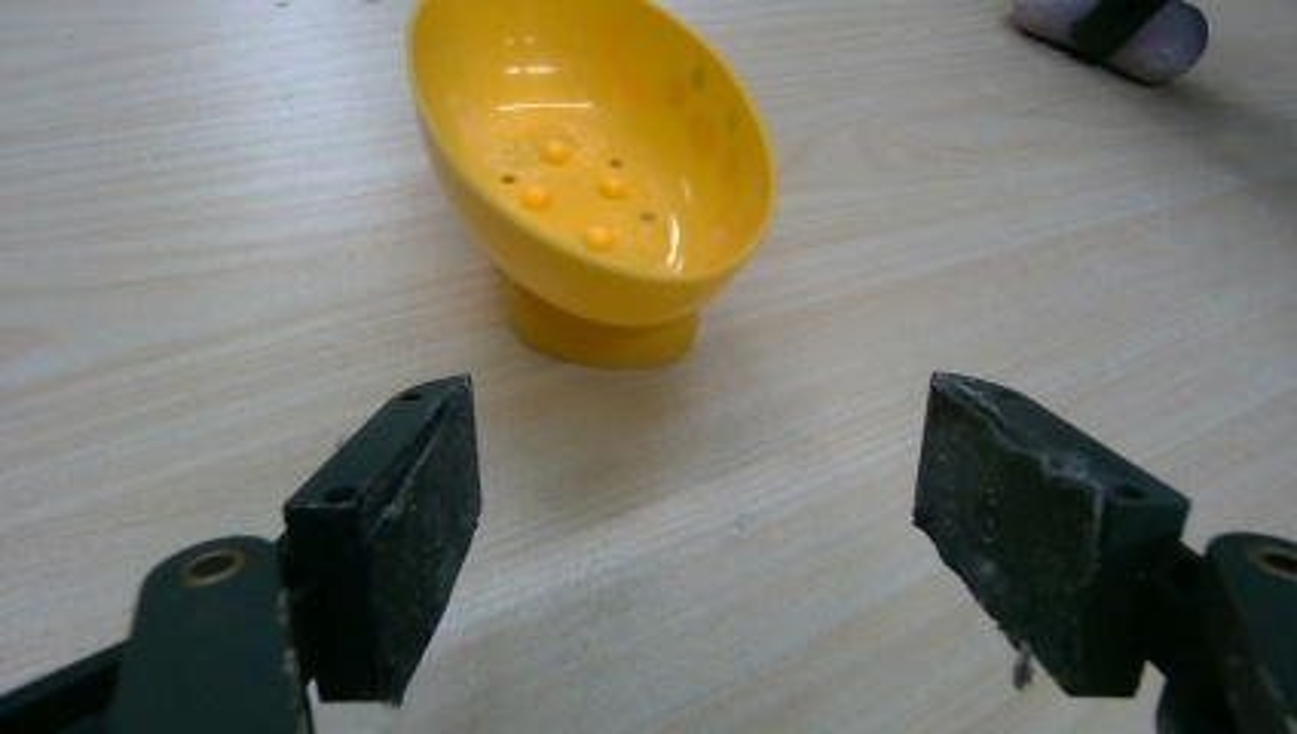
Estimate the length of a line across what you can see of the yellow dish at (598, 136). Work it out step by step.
True span ≈ 7.1 cm
Edge pixels: (445, 183), (772, 183)
Span in the image = 772 - 445 = 327 px
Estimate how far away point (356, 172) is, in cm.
20.4
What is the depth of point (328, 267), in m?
0.180
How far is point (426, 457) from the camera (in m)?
0.078
